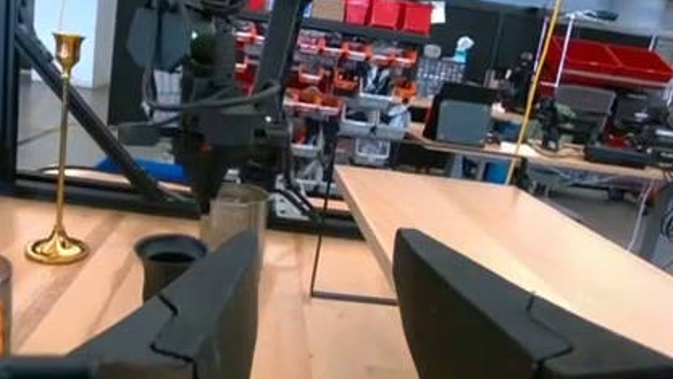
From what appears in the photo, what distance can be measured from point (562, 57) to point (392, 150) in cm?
202.6

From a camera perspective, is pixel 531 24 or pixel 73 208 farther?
pixel 531 24

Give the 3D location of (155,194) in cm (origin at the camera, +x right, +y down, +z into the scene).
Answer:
(-25.7, 0.7, 71.9)

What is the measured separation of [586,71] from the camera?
375.2 centimetres

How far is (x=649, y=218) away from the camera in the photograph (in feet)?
9.31

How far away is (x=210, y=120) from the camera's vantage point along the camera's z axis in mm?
487

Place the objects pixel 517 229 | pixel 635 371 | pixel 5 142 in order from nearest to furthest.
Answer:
pixel 635 371, pixel 517 229, pixel 5 142

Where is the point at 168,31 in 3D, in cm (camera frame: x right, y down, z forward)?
(-14.8, -13.9, 44.0)

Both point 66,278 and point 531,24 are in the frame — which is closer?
point 66,278

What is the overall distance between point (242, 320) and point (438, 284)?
0.104 feet

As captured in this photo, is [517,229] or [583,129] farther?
[583,129]

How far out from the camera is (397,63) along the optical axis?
2.39 meters

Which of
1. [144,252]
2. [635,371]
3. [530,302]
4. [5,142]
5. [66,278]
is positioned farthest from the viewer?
[5,142]

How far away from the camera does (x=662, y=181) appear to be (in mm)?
2512

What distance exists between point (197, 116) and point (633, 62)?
3.97 meters

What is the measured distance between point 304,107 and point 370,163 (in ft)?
1.30

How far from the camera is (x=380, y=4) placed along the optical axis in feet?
7.42

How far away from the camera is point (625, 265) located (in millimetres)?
385

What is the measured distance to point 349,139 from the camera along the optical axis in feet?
7.91

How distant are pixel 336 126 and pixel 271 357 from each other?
6.394 ft

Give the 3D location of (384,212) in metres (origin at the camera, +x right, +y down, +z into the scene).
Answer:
(0.036, 0.017, 0.413)

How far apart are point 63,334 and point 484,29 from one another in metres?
4.29

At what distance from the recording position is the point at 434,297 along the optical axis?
0.290 ft
